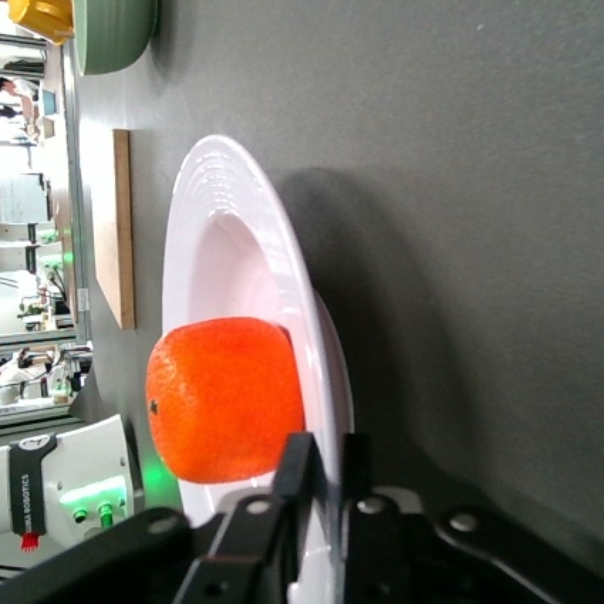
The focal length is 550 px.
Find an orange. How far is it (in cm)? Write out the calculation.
Location: (223, 387)
Opposite edges: (210, 320), (237, 479)
Size in pixels = √((237 − 210)² + (479 − 320)²) = 161 px
Actual size ≈ 6.0 cm
Depth = focal length × actual size ÷ size in pixels = 550 × 6.0 ÷ 161 = 20.5 cm
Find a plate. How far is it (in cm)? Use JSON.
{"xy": [232, 252], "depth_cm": 25.7}
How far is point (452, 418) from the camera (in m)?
0.151
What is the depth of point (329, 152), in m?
0.204
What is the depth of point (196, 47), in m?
0.352
